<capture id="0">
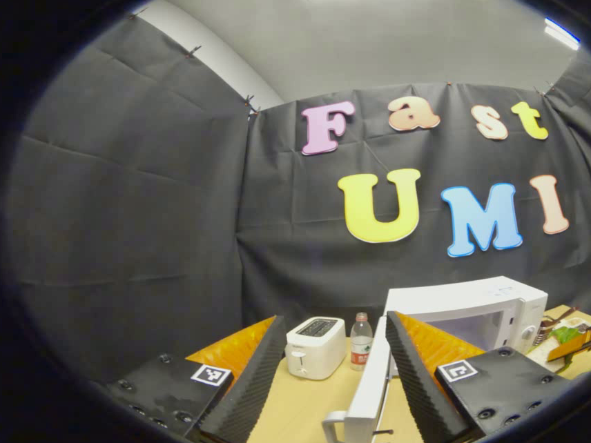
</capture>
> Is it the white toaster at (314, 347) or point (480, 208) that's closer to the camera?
white toaster at (314, 347)
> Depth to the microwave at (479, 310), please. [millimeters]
337
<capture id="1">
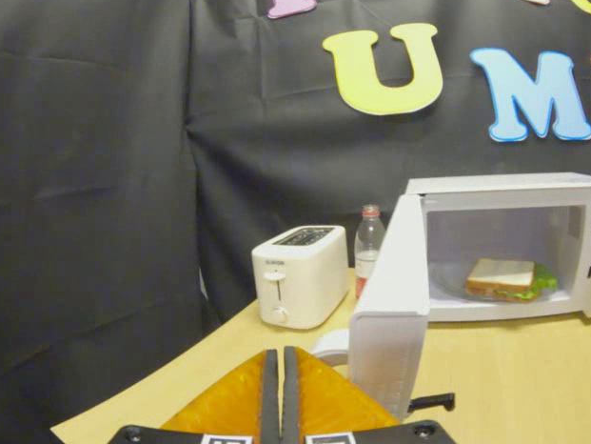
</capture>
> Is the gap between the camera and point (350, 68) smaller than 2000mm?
Yes
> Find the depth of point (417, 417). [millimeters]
271
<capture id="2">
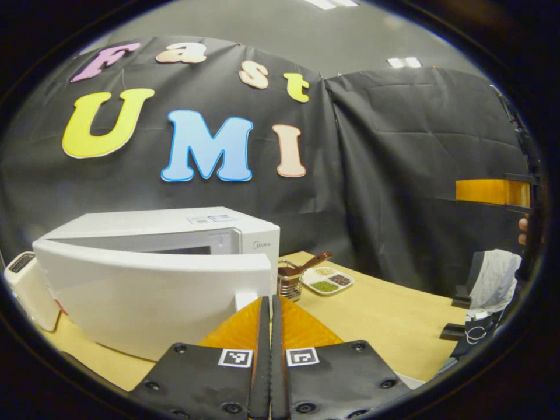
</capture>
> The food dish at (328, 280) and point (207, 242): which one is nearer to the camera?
point (207, 242)
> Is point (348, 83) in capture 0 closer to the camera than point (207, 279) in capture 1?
No
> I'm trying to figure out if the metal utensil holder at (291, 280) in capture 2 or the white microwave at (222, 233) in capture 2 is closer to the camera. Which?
white microwave
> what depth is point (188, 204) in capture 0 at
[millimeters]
823
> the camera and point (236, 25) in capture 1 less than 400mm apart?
No
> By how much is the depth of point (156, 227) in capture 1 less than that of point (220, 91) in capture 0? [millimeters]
183
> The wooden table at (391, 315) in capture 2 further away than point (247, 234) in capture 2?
Yes
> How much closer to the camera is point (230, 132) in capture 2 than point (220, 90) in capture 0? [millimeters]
321
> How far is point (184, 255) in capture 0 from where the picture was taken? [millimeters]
765
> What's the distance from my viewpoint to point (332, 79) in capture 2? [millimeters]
1064
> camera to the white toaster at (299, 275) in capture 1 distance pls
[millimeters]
503
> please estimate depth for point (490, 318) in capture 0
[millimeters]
353
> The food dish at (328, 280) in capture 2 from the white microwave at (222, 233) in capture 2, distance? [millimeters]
447
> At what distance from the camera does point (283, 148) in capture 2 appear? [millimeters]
862
